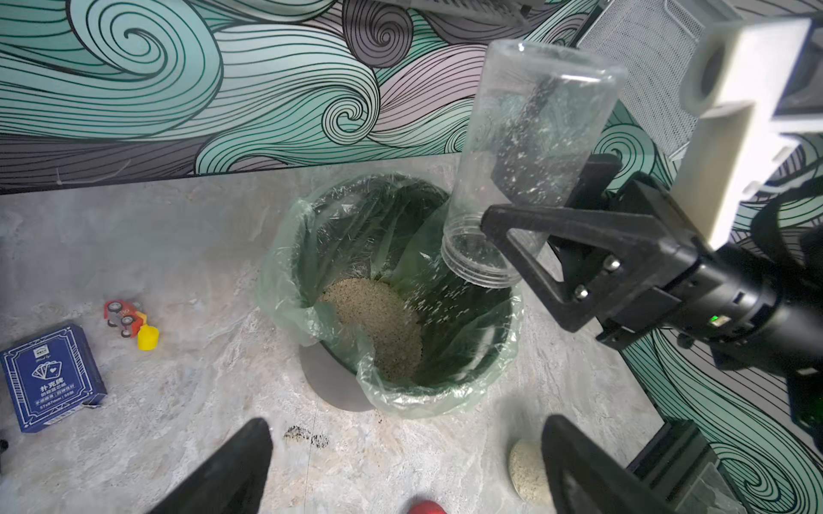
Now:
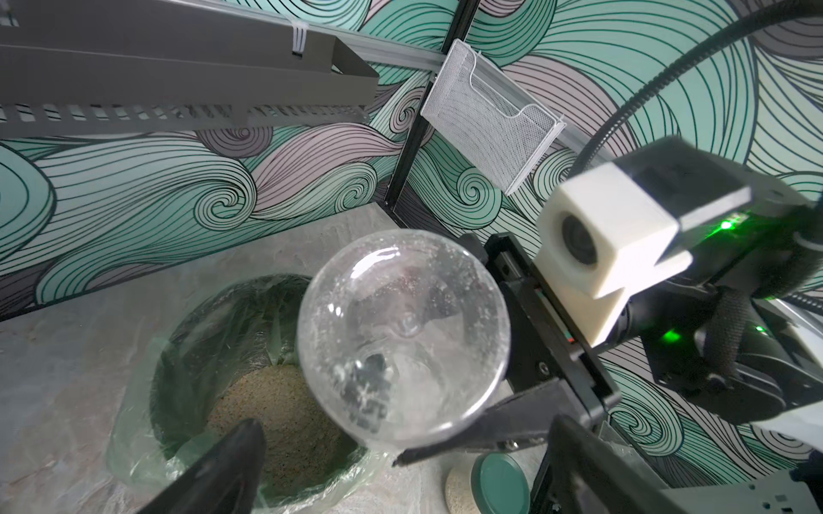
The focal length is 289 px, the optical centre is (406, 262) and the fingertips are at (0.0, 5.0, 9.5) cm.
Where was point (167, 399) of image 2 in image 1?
[302, 261]
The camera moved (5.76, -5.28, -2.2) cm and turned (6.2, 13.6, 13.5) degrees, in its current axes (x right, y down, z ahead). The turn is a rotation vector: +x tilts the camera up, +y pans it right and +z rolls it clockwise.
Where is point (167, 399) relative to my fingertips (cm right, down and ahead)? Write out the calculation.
In image 1: (302, 261)
Lens distortion: small, but non-square pixels can throw off triangulation
Depth ≈ 22.5 cm
Right of the camera ≈ -18.6 cm
Down from the camera ≈ 10.0 cm
From the fingertips = (right, down, depth) - fingertips = (-18.6, 10.0, 22.5) - (0.0, 5.0, 9.5) = (-18.6, 5.0, 13.0) cm
Between the fingers? no
